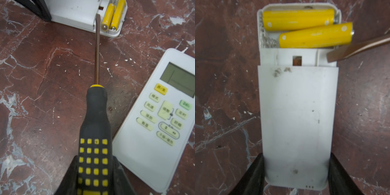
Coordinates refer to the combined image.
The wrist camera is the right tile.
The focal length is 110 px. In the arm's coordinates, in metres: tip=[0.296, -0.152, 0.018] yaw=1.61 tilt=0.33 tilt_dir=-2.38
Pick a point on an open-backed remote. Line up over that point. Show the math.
Open-backed remote: pixel (297, 109)
Going straight down, the gripper lands at: (296, 160)
Gap right in the image: about 0.003 m
Gap up in the image: about 0.046 m
Image right, in the arm's axes = (cos(yaw), sin(yaw)) = (cos(1.61), sin(1.61)) = (-0.039, 0.999)
Image up, in the arm's axes = (-sin(yaw), cos(yaw)) = (-0.999, -0.039)
Move = gap right * image right + gap up * image up = 0.003 * (-0.039, 0.999) + 0.046 * (-0.999, -0.039) = (-0.046, 0.001) m
New position = tip + move = (0.296, -0.152) + (-0.046, 0.001) = (0.250, -0.151) m
Distance to move = sqrt((-0.046)^2 + 0.001^2) = 0.046 m
Lined up to begin with (within 0.02 m)? 0.046 >= 0.02, so no
